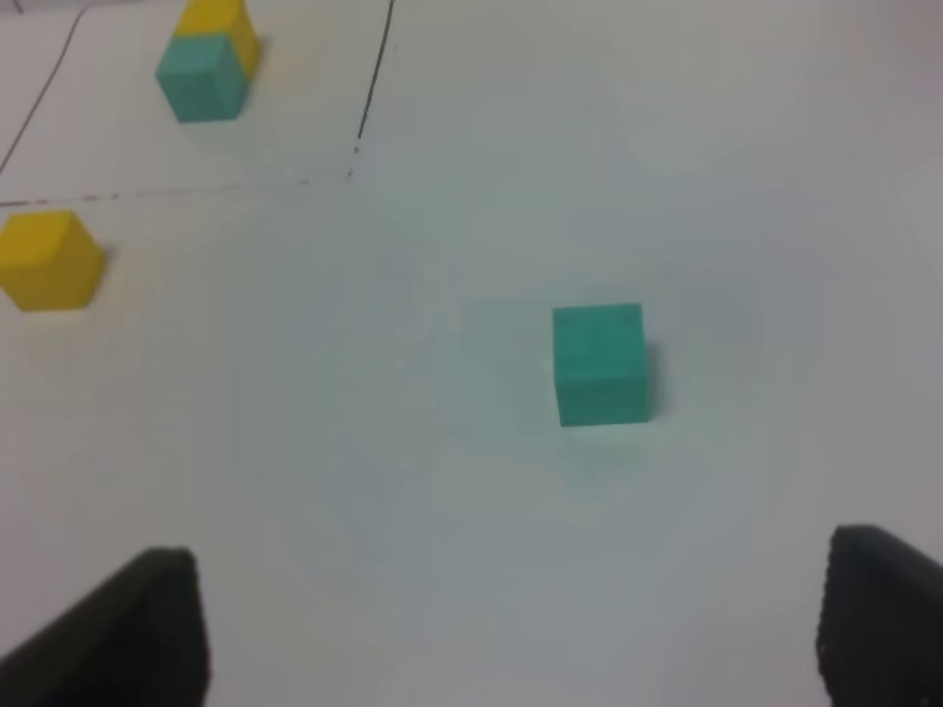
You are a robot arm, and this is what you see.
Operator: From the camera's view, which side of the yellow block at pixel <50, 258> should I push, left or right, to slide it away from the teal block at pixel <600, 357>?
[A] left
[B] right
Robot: [B]
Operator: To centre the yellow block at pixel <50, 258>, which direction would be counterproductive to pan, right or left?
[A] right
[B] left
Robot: [A]
